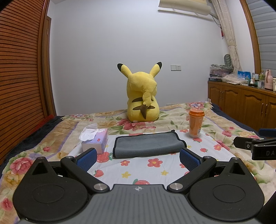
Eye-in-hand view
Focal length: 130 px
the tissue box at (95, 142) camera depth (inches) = 19.4
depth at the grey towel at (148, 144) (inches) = 21.3
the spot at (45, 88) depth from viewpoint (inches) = 31.3
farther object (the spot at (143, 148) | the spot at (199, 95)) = spot at (199, 95)
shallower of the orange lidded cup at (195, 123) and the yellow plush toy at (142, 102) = orange lidded cup
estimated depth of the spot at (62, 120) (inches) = 35.0
